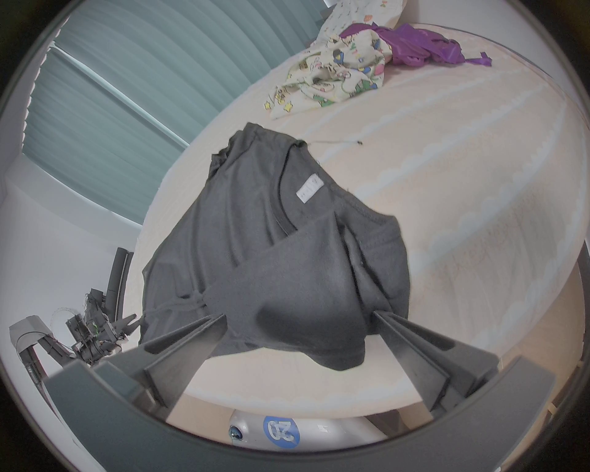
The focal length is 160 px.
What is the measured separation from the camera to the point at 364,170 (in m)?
0.148

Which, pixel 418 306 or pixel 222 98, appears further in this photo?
pixel 222 98

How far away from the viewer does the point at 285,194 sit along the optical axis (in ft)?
0.618

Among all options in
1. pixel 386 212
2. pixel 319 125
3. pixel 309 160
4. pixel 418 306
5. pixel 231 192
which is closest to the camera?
pixel 418 306

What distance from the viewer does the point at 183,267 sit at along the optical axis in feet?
0.842

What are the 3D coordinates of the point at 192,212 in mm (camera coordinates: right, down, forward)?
(-230, -54, 321)

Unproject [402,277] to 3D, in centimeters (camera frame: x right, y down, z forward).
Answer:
(7.3, 2.7, 9.3)

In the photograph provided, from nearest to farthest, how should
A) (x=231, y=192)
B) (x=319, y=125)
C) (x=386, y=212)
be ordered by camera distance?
(x=386, y=212), (x=319, y=125), (x=231, y=192)

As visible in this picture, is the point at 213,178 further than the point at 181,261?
Yes

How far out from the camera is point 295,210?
0.565 ft

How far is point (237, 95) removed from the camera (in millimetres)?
1060

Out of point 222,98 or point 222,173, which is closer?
point 222,173

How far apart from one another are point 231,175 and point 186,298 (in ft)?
0.752

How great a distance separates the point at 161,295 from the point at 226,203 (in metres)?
0.269

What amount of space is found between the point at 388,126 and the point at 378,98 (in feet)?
0.266

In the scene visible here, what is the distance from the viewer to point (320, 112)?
227 millimetres

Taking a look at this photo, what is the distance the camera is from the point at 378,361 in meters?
0.084

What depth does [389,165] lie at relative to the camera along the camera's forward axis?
0.135 metres

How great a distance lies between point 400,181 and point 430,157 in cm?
4.4

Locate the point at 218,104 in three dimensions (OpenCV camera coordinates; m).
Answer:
(-0.676, -1.167, 1.078)

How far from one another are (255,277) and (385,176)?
0.154 metres

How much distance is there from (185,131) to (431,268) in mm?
1870

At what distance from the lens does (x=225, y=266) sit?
0.193m
